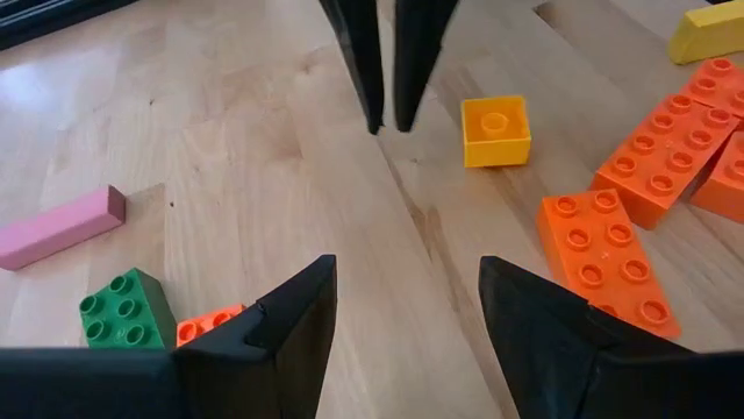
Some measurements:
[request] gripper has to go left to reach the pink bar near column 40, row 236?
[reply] yes
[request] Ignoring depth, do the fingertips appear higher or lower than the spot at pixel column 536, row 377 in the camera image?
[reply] higher
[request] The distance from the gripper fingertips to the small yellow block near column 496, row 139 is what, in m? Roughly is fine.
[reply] 0.11m
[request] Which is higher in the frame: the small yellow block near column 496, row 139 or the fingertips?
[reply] the small yellow block near column 496, row 139
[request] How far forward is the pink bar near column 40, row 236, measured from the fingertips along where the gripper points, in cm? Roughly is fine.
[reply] 11cm
